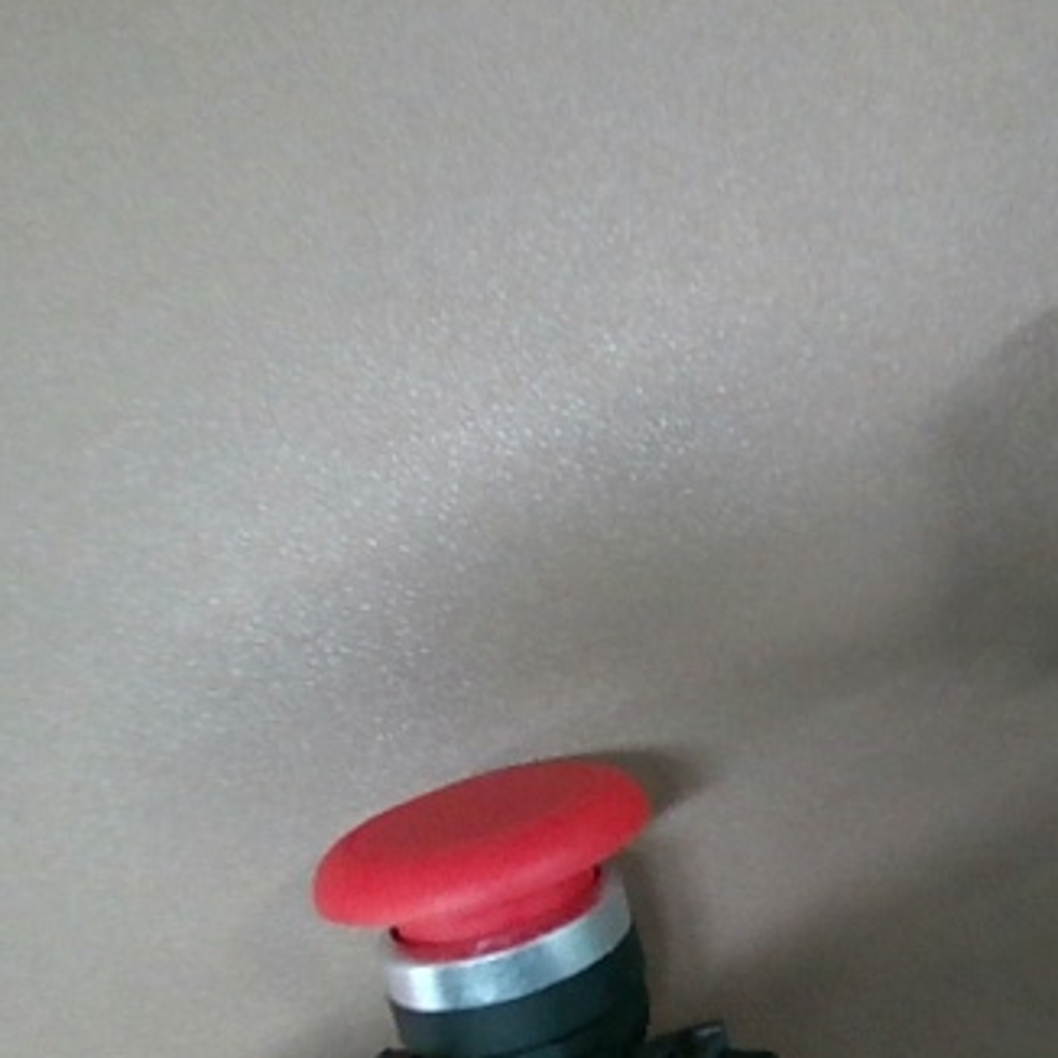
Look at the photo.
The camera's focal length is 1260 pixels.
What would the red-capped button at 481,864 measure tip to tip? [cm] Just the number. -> 3.9
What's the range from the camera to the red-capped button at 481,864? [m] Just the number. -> 0.136
